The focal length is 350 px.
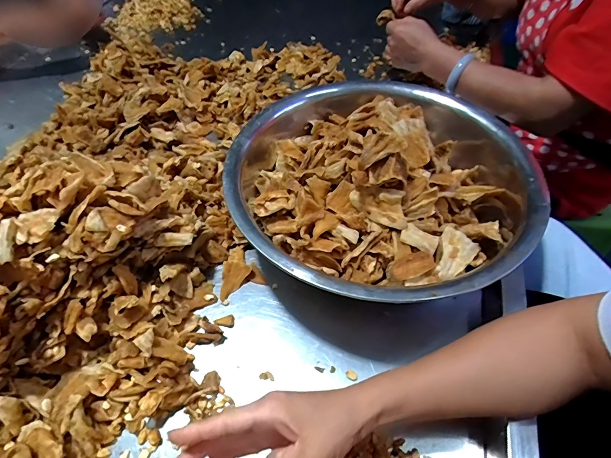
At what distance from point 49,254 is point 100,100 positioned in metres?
0.411

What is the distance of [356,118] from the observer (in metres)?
0.427

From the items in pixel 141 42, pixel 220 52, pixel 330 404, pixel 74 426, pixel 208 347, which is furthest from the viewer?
pixel 220 52

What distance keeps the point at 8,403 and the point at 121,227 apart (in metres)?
0.178

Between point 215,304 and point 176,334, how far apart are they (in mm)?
54

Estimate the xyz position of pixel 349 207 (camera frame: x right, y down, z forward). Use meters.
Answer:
(0.049, -0.024, 0.393)

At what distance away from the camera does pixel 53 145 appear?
1.900ft

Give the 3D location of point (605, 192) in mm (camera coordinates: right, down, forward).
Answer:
(479, -58, 560)

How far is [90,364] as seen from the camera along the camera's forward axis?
14.54 inches

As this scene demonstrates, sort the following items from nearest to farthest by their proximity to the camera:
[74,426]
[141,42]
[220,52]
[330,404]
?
[330,404] → [74,426] → [141,42] → [220,52]

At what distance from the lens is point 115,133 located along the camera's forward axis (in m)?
0.566

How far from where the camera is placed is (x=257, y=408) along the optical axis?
0.249 meters

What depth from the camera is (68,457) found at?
0.317 metres

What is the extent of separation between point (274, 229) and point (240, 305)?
10.4 centimetres

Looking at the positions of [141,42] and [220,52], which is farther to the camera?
[220,52]

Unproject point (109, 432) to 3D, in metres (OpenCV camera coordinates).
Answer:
(-0.188, 0.195, 0.335)

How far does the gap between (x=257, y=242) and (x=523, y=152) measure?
0.317 m

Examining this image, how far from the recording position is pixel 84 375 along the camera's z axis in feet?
1.156

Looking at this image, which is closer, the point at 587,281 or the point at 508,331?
the point at 508,331

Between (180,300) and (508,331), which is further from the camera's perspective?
(180,300)

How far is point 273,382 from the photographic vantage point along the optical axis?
36.8 centimetres

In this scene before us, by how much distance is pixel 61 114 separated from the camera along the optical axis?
58.3cm

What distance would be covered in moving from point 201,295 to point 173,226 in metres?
0.092
